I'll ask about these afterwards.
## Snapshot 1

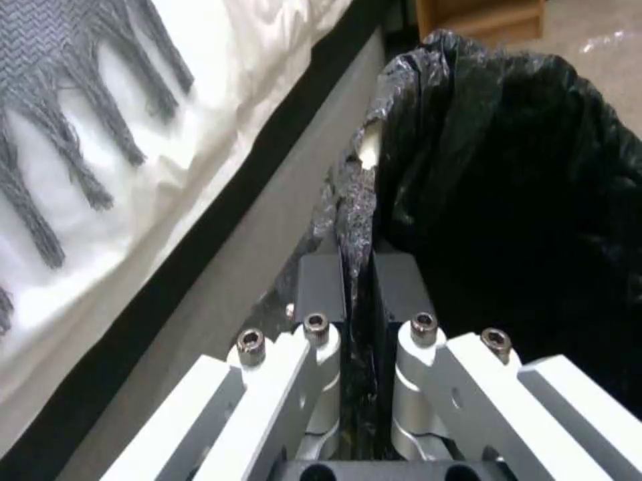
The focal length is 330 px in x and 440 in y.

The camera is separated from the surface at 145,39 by 352 millimetres.
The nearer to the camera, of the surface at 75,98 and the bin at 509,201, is the bin at 509,201.
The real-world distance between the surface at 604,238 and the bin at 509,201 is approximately 57 millimetres.
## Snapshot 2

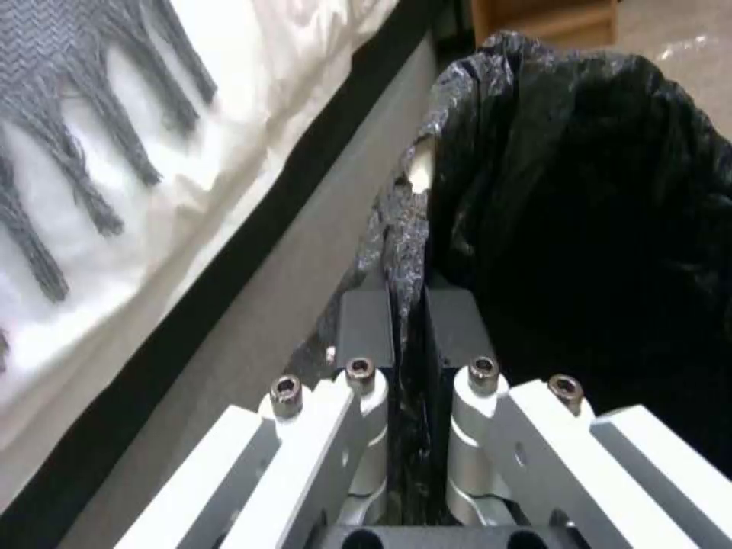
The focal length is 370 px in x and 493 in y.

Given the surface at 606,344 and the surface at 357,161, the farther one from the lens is the surface at 357,161.
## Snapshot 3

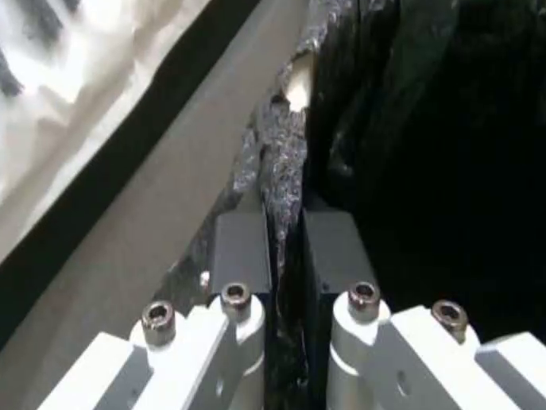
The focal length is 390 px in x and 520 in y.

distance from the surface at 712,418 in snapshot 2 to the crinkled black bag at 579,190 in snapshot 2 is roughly 122 millimetres
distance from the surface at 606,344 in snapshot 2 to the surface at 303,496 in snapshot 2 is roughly 216 millimetres
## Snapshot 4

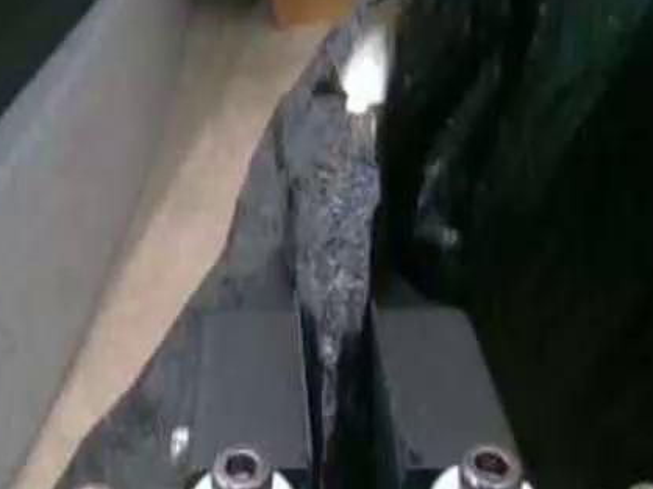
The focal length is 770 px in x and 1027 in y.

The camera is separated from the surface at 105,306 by 797 millimetres.
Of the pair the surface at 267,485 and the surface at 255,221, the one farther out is the surface at 255,221.
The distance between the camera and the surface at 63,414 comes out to 698 millimetres.
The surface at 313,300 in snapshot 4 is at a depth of 116 millimetres.
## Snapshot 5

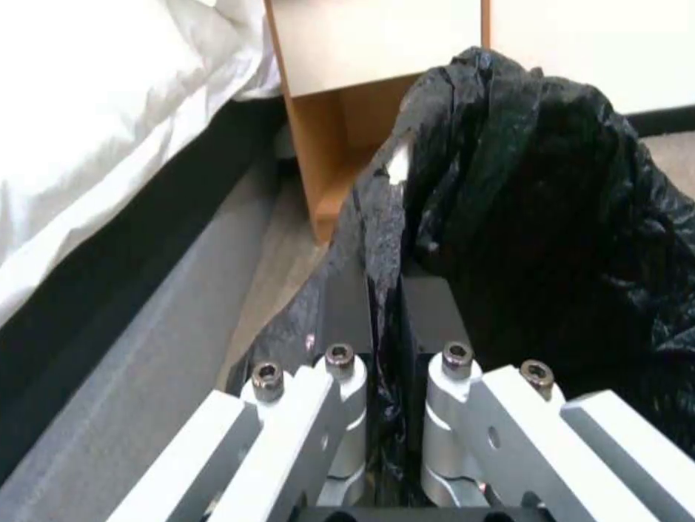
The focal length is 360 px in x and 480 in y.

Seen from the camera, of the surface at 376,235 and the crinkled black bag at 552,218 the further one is the crinkled black bag at 552,218.
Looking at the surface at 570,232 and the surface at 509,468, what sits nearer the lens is the surface at 509,468.
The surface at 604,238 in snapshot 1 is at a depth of 191 millimetres.
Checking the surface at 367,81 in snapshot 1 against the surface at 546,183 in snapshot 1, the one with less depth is the surface at 546,183 in snapshot 1.
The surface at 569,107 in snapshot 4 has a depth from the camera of 180 millimetres.
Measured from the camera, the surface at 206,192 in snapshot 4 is 916 millimetres away.
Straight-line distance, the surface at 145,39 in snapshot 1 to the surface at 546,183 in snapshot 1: 387 millimetres.
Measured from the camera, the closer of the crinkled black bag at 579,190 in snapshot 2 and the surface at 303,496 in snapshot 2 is the surface at 303,496 in snapshot 2.
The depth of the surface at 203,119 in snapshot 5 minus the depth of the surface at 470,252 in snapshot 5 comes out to 352 millimetres.
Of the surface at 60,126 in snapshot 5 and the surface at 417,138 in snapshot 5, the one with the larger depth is the surface at 60,126 in snapshot 5.
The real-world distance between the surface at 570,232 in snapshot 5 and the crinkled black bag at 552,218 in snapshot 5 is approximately 17 millimetres.
